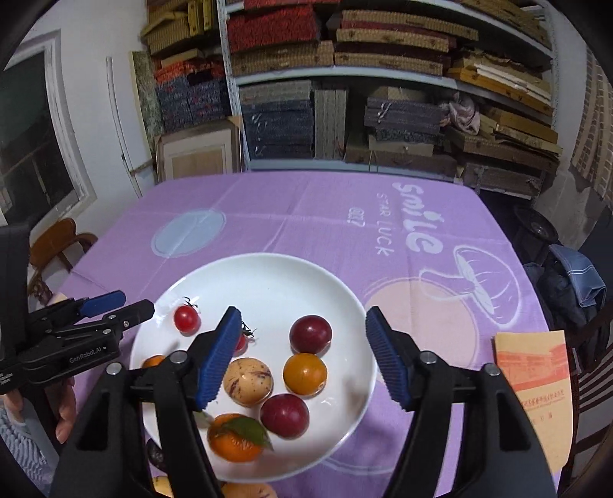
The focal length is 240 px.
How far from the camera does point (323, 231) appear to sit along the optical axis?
38.3 centimetres

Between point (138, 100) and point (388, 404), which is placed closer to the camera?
point (388, 404)

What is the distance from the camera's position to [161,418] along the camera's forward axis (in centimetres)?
4.6

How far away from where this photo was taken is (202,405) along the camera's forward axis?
6.1 cm

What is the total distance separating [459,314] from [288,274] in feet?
0.73

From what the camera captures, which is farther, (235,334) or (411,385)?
(235,334)

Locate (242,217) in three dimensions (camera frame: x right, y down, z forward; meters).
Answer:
(-0.115, -0.068, 0.439)

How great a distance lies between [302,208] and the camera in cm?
44.0

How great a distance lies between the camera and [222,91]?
107.2cm

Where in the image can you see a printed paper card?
(536, 383)

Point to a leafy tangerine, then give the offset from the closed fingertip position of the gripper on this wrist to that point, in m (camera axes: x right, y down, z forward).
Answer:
(236, 437), offset (-0.050, 0.100, 0.000)

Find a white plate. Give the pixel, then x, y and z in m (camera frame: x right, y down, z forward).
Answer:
(268, 276), at (-0.042, 0.030, 0.288)

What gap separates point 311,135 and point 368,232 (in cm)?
97.7

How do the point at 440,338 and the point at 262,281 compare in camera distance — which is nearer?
the point at 440,338

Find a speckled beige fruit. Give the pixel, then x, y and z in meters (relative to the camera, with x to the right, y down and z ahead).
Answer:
(248, 381), at (-0.045, 0.107, 0.170)

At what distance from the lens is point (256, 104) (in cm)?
107.5

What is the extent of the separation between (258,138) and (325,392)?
1.30m

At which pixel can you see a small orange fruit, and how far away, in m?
(305, 374), 0.175 m

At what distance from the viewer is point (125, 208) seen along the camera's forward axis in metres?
1.15

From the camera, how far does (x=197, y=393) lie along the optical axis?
0.201 feet

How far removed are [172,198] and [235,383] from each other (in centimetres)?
54.4

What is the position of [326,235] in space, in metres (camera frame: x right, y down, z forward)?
(0.038, -0.026, 0.374)
